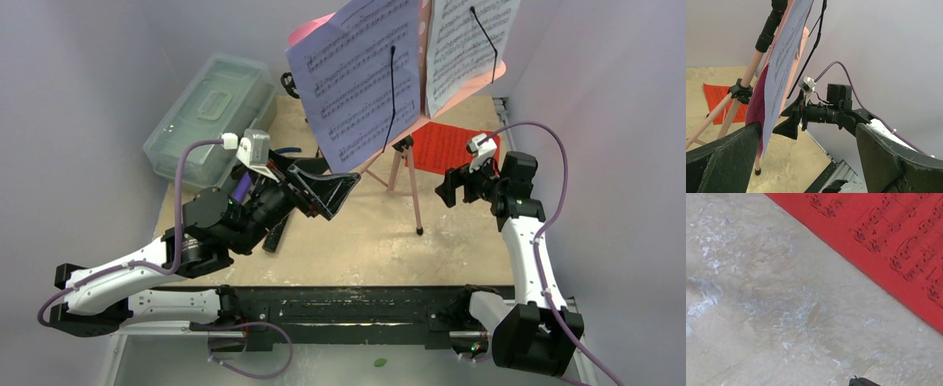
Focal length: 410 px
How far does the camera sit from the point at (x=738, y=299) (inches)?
12.9
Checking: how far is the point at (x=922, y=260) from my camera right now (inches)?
14.0
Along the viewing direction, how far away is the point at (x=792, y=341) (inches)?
12.7
